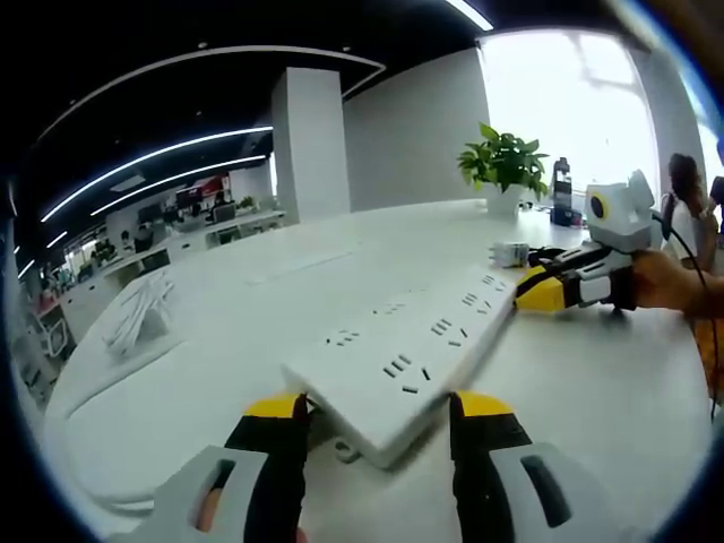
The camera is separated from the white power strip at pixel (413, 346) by 5 in.
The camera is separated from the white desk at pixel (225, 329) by 9 in.
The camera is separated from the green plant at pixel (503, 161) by 27 in.
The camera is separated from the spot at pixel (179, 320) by 10 in.
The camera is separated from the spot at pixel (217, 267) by 18 in.
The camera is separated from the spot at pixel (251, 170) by 174 in.
